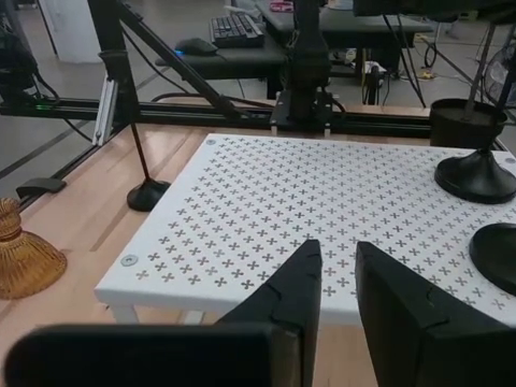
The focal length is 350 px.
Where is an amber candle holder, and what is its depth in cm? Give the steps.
Position in the image: (27, 263)
Edge pixels: (5, 199), (34, 294)
Apparent size = sqrt((34 - 5)^2 + (294 - 199)^2) = 99 px
Physical size ≈ 9.9 cm
Distance = focal length * physical size / apparent size = 350 * 9.9 / 99 = 35.0 cm
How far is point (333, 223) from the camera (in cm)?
25.5
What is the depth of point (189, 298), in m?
0.196
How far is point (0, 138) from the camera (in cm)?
220.3
